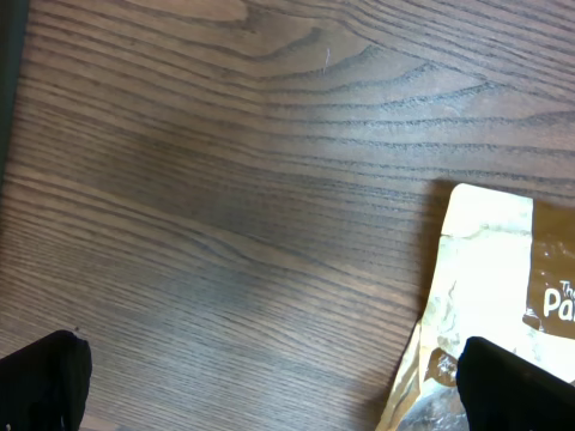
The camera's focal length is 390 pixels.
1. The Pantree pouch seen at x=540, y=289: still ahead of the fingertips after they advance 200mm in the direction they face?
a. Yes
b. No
b
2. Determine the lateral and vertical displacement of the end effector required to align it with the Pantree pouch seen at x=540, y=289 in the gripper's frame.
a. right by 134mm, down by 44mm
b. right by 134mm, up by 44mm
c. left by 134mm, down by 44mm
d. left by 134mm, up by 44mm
a
